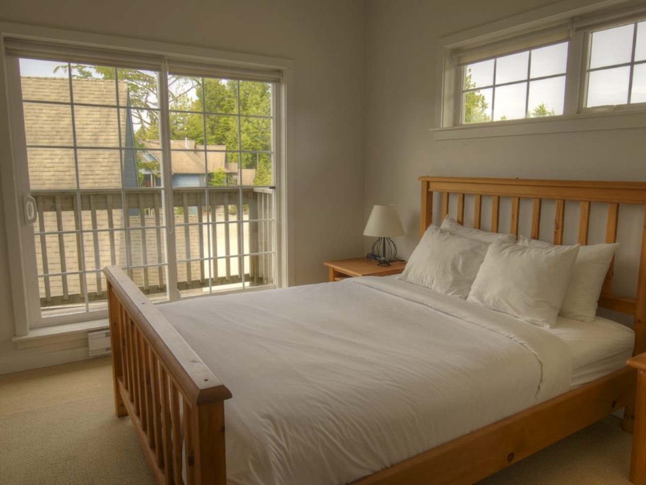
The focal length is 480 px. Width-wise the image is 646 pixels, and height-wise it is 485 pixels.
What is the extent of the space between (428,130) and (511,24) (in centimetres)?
90

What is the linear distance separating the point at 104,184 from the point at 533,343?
2.84 metres

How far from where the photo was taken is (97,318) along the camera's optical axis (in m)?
3.43

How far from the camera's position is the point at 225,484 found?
1.19 meters

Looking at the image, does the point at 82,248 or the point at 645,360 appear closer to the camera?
the point at 645,360

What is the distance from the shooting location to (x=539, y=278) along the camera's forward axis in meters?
2.30

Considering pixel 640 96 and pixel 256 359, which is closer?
pixel 256 359

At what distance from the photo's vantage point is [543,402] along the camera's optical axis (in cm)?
194

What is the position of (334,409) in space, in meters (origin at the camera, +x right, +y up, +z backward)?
(0.04, -0.52, -1.50)

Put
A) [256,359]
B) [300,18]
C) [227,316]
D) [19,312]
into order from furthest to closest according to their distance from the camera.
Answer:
[300,18] → [19,312] → [227,316] → [256,359]

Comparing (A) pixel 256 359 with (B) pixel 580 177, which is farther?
(B) pixel 580 177

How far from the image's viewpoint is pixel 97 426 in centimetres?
251

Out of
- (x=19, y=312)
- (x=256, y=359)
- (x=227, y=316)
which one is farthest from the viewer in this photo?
(x=19, y=312)

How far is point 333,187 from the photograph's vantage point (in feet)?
13.4

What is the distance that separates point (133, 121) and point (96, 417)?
1.92 m

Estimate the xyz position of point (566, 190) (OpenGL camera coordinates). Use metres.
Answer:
(1.34, 0.28, -2.61)

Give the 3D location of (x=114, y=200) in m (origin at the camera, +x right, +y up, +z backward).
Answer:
(-1.44, 0.29, -3.40)

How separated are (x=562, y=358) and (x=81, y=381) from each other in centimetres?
271

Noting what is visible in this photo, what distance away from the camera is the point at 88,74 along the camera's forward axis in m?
3.22

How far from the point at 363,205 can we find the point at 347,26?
1.48m

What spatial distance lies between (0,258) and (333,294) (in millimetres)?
2048

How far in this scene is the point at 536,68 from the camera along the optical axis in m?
2.88

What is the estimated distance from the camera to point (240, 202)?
12.6ft
